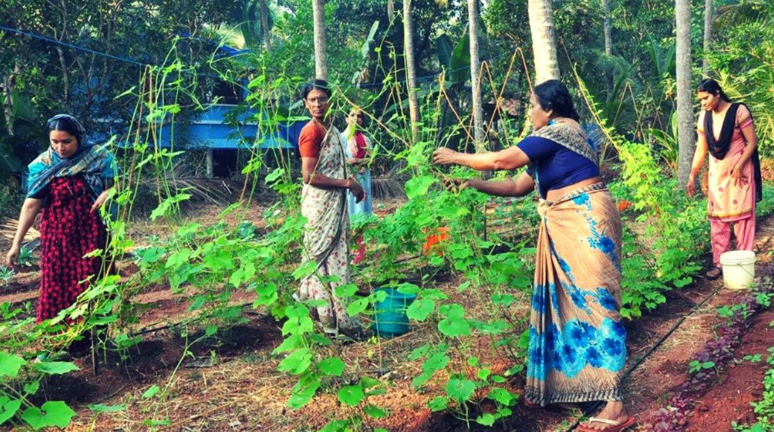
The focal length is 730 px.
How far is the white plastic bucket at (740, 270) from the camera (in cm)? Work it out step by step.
Edges: (737, 250), (737, 290)
Physical span ≈ 29.7 cm
Span in the image = 290 - 250 = 40 px
Depth = focal length × physical span / span in the image = 730 × 29.7 / 40 = 542.0 cm
